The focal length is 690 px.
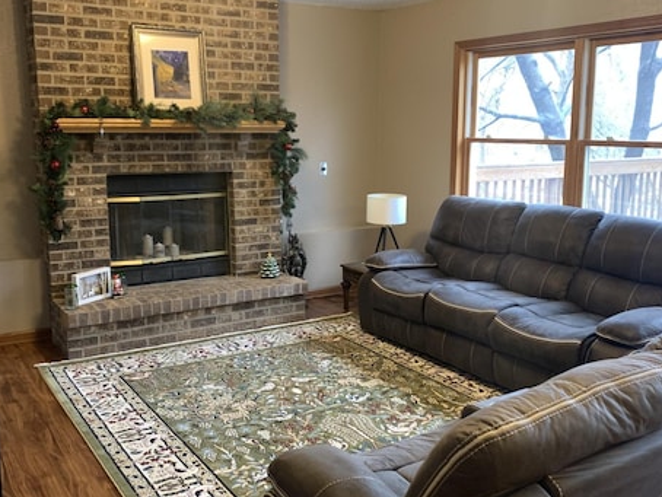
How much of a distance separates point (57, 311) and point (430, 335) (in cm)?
256

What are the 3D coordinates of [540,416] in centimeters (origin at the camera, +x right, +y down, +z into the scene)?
(44, 35, 146)

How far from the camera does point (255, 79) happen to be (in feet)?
18.3

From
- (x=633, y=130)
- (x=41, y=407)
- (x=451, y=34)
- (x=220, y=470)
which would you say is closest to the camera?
(x=220, y=470)

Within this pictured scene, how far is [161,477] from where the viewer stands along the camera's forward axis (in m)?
3.06

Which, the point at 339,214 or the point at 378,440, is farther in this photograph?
the point at 339,214

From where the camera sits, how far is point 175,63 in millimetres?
5155

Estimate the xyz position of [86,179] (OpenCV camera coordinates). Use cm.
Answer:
(-173, -48, 487)

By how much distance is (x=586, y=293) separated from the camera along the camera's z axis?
419cm

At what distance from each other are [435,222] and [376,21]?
2238 millimetres

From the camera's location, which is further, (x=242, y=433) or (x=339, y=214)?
(x=339, y=214)

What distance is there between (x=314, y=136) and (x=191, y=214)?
1440 mm

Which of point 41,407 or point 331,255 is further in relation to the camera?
point 331,255

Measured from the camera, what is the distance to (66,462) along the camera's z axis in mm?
3217

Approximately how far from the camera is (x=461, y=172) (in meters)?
5.79

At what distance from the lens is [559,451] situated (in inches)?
57.0

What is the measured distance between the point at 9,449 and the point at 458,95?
13.7 ft

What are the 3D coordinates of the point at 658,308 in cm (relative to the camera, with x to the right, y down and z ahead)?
(174, 32, 368)

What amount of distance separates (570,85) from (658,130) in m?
0.75

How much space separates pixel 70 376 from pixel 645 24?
4196mm

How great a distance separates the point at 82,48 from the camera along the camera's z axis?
4.78 metres

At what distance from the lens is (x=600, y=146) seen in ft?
15.5

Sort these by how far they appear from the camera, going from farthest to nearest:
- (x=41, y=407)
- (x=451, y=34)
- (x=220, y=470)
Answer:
(x=451, y=34)
(x=41, y=407)
(x=220, y=470)
